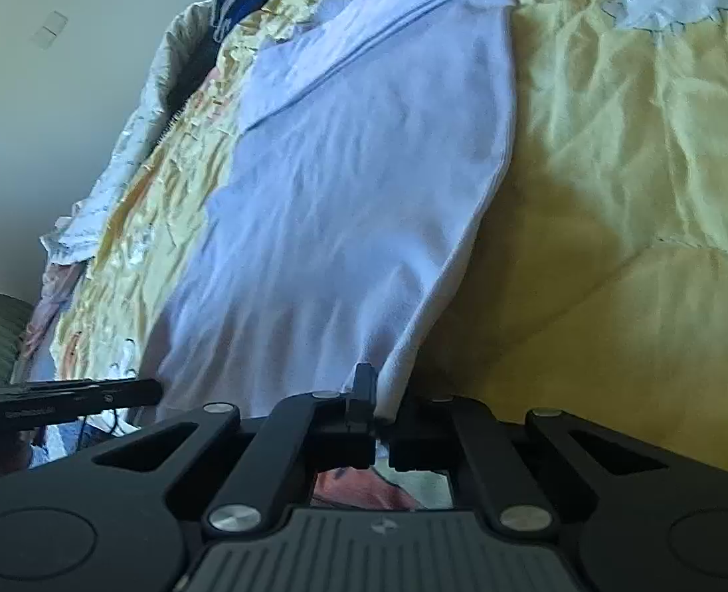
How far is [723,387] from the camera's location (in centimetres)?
9.2

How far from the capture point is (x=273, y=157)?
0.363 metres

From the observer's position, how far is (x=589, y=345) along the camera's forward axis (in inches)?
4.93

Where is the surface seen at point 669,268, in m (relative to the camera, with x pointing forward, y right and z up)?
(0.115, 0.082, 0.006)

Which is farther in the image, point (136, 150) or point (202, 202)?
point (136, 150)

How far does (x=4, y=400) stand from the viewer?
0.237 metres

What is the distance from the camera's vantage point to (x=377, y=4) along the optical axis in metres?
0.376

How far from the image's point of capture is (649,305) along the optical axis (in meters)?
0.116

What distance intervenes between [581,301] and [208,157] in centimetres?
49.3

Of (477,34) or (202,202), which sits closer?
(477,34)

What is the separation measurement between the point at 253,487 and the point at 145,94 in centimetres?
156.5

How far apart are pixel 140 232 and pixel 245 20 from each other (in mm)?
498

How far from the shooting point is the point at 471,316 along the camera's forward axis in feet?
0.525

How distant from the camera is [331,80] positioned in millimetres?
367

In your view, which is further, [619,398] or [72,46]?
[72,46]

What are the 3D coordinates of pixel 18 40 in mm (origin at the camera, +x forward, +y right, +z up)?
(1653, -1635, 1143)

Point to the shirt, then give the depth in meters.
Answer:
[363,186], 0.244 meters

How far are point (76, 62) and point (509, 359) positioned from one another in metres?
2.445

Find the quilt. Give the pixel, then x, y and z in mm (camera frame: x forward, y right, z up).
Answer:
(721,158), at (112, 104, 38)
